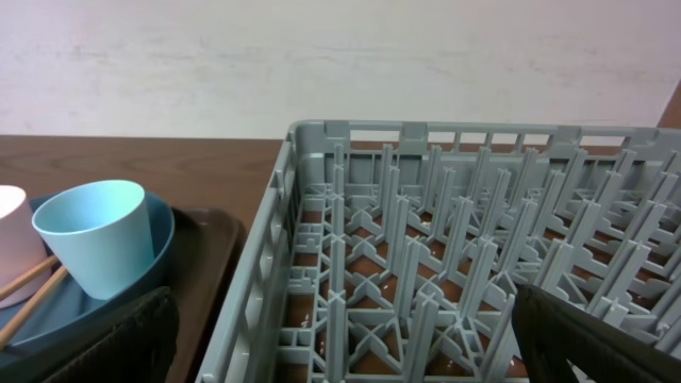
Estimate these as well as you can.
Please estimate how far pixel [477, 175] lies from pixel [517, 93].
[A] 14 centimetres
[B] 25 centimetres
B
How far away does pixel [363, 349] sit from the point where this was shot?
[A] 25 centimetres
[B] 51 centimetres
A
Which lies at a shorter distance from the camera: pixel [477, 175] or pixel [517, 93]?
[A] pixel [477, 175]
[B] pixel [517, 93]
A
